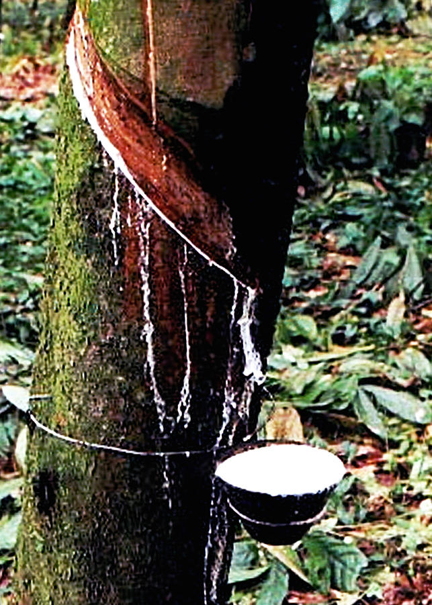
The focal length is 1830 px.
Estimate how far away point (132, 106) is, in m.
1.647
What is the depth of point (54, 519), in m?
1.764
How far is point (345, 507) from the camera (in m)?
2.811
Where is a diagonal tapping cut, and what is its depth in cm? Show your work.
Pixel: (150, 155)
Endpoints: (68, 40), (245, 286)
Apparent size = sqrt((245 - 68)^2 + (286 - 40)^2) = 303 px
True size: about 27.6 cm
Depth = focal length * true size / apparent size = 1830 * 27.6 / 303 = 166.7 cm
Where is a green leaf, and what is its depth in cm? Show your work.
Pixel: (332, 562)
Endpoints: (303, 538), (357, 585)
Apparent size = sqrt((357 - 303)^2 + (585 - 538)^2) = 72 px
True size: about 10.3 cm
Depth = focal length * true size / apparent size = 1830 * 10.3 / 72 = 261.8 cm
